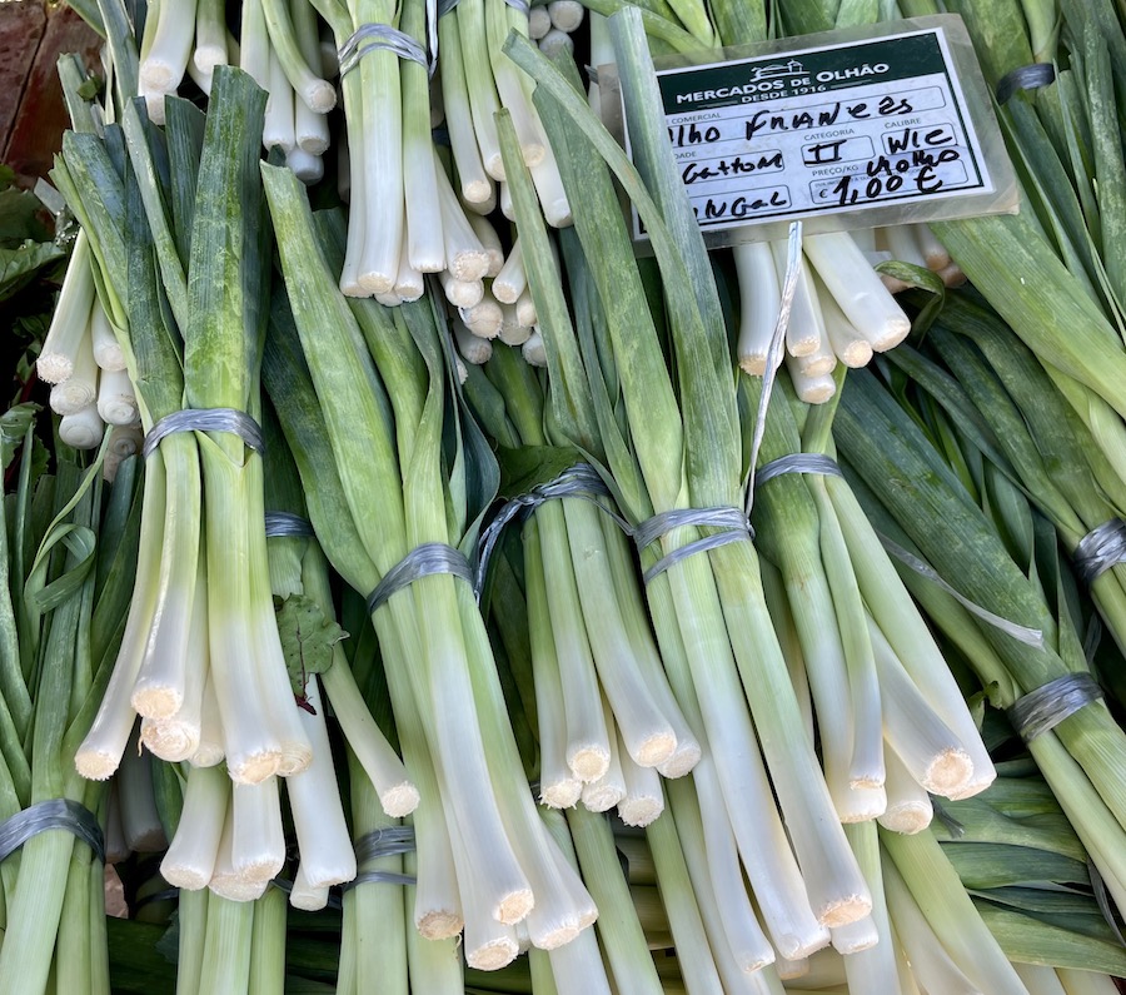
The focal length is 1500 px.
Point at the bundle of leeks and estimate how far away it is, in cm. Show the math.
Position in the image: (696, 484)
Endpoints: (531, 49), (801, 950)
Size in pixels = sqrt((801 - 531)^2 + (950 - 49)^2) = 941 px
Physical size: about 49.9 cm
Distance = focal length * physical size / size in pixels = 1500 * 49.9 / 941 = 79.5 cm
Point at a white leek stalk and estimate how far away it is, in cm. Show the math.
Position in the image: (547, 695)
Endpoints: (527, 537), (559, 807)
Size in pixels = sqrt((559 - 527)^2 + (807 - 537)^2) = 272 px
Physical size: about 14.1 cm
Distance = focal length * physical size / size in pixels = 1500 * 14.1 / 272 = 77.8 cm
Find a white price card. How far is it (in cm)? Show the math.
Position in the image: (836, 132)
Endpoints: (626, 143), (994, 124)
Size in pixels = sqrt((994 - 626)^2 + (143 - 124)^2) = 368 px
Physical size: about 22.7 cm
Distance = focal length * physical size / size in pixels = 1500 * 22.7 / 368 = 92.5 cm
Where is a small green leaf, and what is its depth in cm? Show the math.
Position in the image: (305, 638)
Endpoints: (300, 595), (303, 696)
Size in pixels = sqrt((303 - 300)^2 + (696 - 595)^2) = 101 px
Physical size: about 5.4 cm
Distance = focal length * physical size / size in pixels = 1500 * 5.4 / 101 = 80.2 cm
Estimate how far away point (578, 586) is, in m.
0.817
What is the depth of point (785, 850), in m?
0.721
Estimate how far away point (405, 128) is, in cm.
91.8
